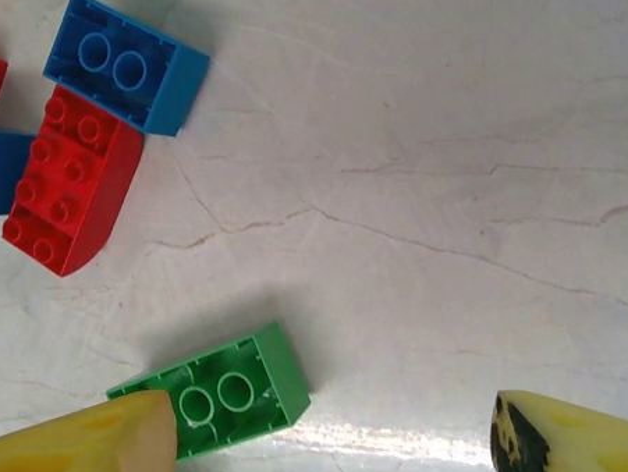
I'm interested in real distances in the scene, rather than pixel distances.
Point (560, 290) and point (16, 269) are 0.212 meters apart.
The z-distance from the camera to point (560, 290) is 0.165 meters.
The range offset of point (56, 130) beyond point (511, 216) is 0.028 meters.
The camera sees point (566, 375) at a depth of 0.167 meters.
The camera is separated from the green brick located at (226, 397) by 0.182 meters.
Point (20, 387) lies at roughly 0.238 meters from the camera.
